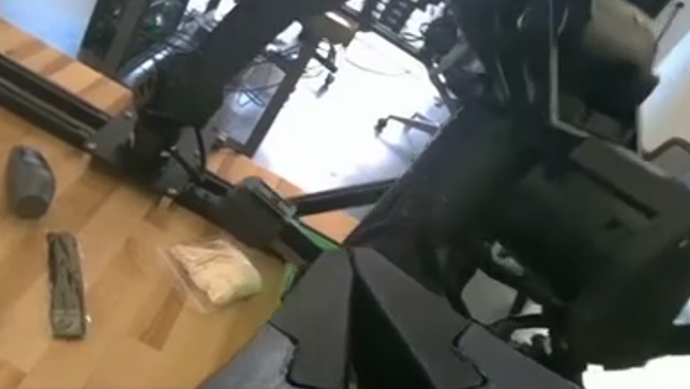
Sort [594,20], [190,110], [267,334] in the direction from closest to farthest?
[267,334], [594,20], [190,110]

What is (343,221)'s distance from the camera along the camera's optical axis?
2.898 feet

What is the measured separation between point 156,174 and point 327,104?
302.1cm

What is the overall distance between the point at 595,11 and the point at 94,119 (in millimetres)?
632

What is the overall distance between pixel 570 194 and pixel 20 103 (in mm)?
656

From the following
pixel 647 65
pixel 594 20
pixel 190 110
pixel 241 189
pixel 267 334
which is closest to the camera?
pixel 267 334

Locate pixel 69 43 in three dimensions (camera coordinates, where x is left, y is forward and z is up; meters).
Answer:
(1.220, 2.454, 0.665)

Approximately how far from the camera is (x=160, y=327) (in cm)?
55.5

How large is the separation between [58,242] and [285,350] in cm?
56.5

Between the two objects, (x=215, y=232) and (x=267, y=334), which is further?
(x=215, y=232)

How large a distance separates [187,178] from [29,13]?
2.30m

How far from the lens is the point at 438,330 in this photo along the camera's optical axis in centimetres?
7.3

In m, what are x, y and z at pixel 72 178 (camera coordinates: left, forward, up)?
(0.312, 0.641, 0.018)

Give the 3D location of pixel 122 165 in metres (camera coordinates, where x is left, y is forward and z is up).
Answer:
(0.268, 0.681, 0.035)

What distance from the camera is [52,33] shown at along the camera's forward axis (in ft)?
8.04

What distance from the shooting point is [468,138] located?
27.7 cm

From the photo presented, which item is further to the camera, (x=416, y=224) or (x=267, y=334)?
(x=416, y=224)

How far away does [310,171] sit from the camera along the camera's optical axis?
2.88 m

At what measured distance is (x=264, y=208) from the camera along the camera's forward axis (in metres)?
0.70

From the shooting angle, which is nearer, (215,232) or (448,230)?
(448,230)

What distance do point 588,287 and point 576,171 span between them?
0.05 meters

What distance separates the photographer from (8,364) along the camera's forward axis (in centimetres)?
44.4

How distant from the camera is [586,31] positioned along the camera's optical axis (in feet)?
0.83
